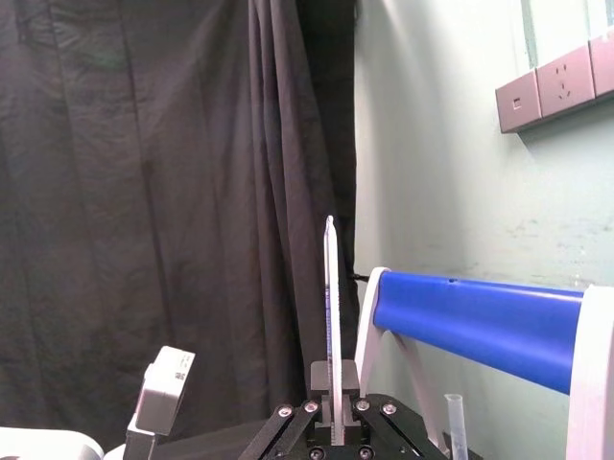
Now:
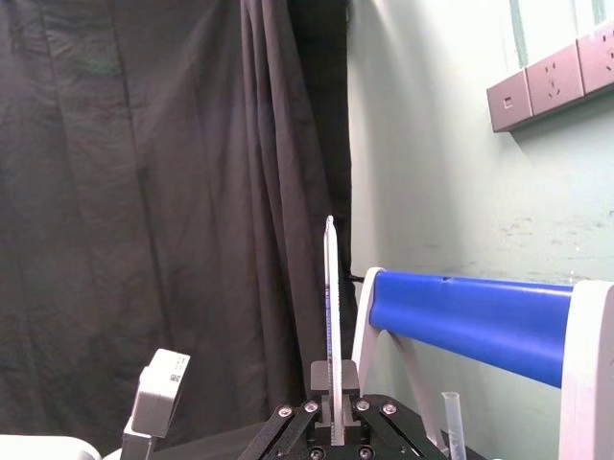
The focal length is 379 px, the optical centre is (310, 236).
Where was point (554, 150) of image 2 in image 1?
[562, 153]
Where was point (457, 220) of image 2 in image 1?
[461, 221]
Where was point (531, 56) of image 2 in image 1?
[541, 57]
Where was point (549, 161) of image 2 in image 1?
[557, 164]
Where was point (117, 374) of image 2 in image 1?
[119, 367]
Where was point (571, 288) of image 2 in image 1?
[581, 294]
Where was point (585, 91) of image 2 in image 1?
[596, 93]
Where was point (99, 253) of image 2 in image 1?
[102, 247]
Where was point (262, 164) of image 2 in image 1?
[267, 161]
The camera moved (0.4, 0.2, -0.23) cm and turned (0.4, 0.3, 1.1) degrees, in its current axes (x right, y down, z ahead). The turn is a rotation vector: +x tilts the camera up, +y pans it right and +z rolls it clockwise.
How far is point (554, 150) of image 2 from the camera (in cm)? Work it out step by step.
Match in image 1: (562, 153)
Lens distortion: small
Corrected for the turn = (562, 153) rotated by (-0.4, -0.3, -1.1) degrees = (557, 151)
Shift in x = 557 - 554 = 3 px, too small to triangulate
Depth by eye ~ 64.3 cm
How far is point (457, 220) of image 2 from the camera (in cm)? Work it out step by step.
Match in image 1: (461, 221)
Lens distortion: small
Corrected for the turn = (461, 221) rotated by (-0.4, -0.3, -1.1) degrees = (458, 221)
Shift in x = 458 - 457 = 1 px, too small to triangulate
Depth by eye ~ 88.1 cm
